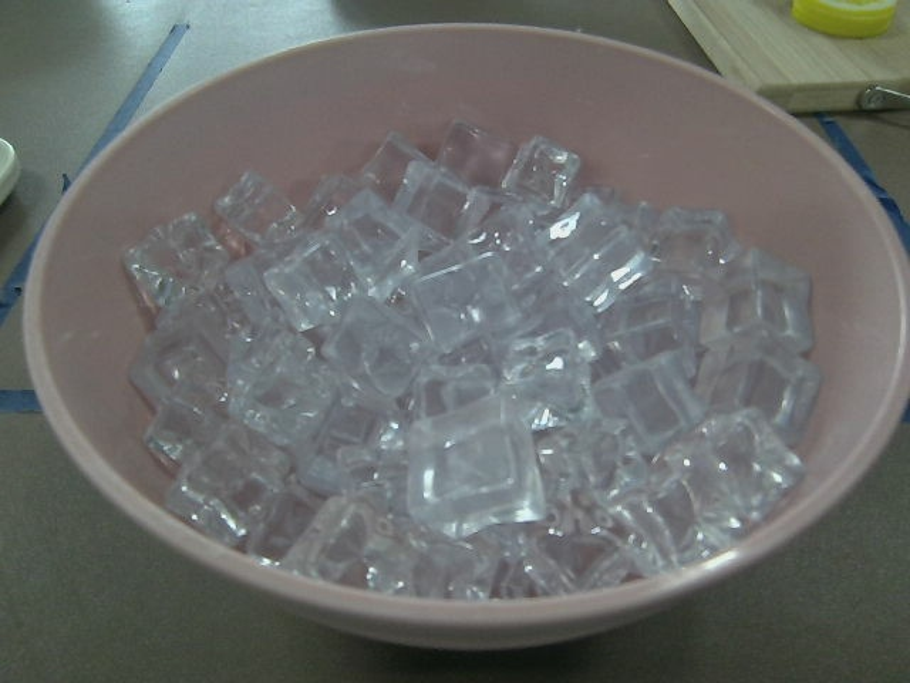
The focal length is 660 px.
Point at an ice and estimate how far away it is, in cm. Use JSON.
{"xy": [472, 470], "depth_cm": 14.5}
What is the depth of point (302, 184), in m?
0.23
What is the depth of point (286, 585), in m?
0.10
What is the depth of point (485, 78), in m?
0.23
